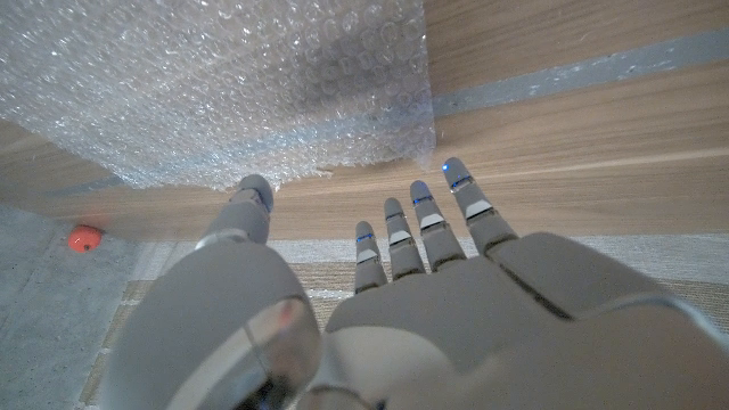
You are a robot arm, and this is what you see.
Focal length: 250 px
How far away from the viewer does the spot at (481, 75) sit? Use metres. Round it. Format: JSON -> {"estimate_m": 0.15}
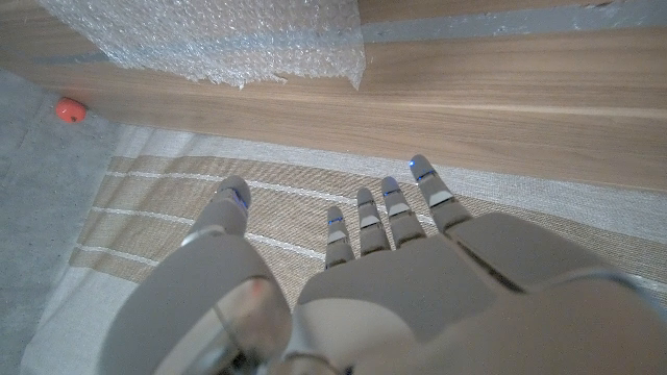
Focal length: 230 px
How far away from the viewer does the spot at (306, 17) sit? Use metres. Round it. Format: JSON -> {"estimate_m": 0.21}
